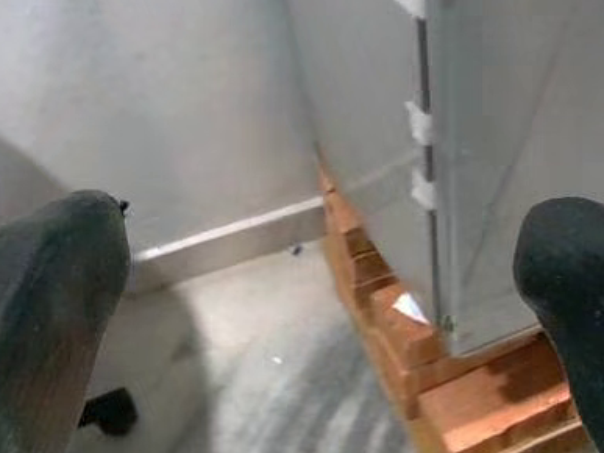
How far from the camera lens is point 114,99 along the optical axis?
3.017 ft

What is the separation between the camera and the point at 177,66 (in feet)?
2.995

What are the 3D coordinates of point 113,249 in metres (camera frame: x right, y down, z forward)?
(-0.028, 0.003, 0.095)

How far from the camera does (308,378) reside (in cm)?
97.8

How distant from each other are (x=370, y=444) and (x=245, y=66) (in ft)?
1.866

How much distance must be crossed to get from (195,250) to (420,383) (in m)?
0.473

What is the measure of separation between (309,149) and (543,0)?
2.117 ft

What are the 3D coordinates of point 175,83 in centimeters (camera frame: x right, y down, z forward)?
(-18.8, -21.2, 92.9)

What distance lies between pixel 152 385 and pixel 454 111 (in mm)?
716

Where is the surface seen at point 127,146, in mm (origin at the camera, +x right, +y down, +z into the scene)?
(-271, -125, 973)

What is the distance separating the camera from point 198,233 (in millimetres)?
1127

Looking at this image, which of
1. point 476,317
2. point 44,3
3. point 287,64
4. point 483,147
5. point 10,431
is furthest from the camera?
point 287,64

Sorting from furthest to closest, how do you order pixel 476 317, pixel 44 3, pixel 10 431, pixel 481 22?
pixel 44 3 → pixel 476 317 → pixel 481 22 → pixel 10 431

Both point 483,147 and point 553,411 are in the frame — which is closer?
point 483,147

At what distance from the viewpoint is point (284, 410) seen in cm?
94.9

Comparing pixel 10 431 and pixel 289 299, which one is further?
pixel 289 299

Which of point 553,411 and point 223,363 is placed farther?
point 223,363

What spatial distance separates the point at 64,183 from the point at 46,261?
98.0 centimetres

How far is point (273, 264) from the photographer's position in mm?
1155

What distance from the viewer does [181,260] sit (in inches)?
44.76

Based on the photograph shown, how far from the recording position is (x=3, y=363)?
6.2 cm

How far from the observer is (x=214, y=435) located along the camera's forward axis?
36.93 inches

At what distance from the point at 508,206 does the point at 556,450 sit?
0.420m
